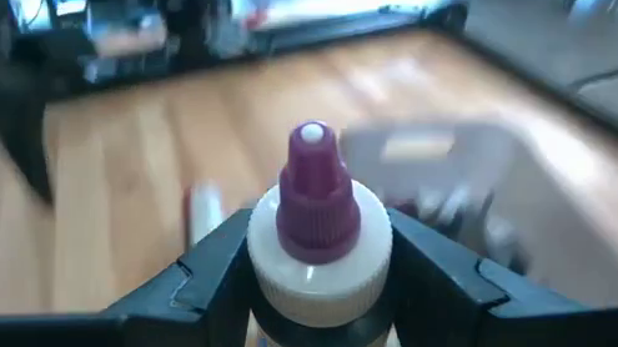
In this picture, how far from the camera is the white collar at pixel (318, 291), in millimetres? Approx. 77 millimetres
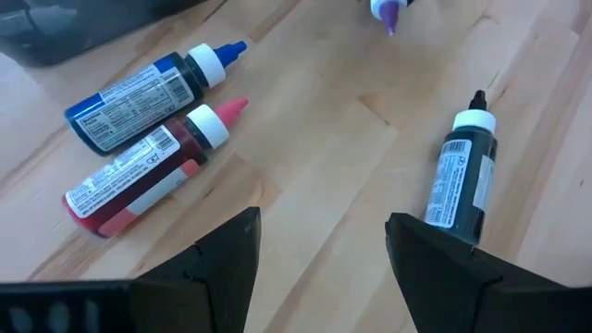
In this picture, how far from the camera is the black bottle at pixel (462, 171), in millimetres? Approx. 194 millimetres
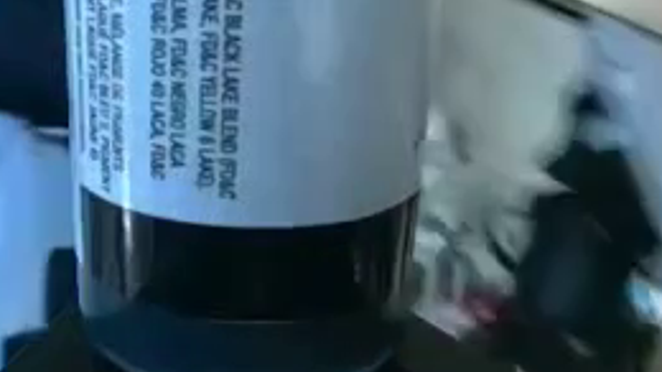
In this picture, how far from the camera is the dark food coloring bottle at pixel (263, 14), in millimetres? Approx. 67 millimetres
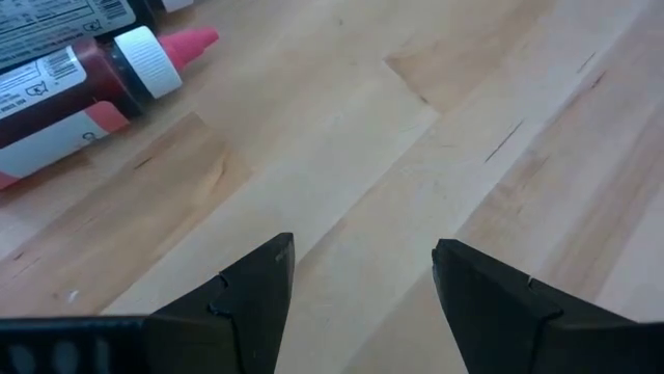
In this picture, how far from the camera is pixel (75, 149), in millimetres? Approx. 138 millimetres
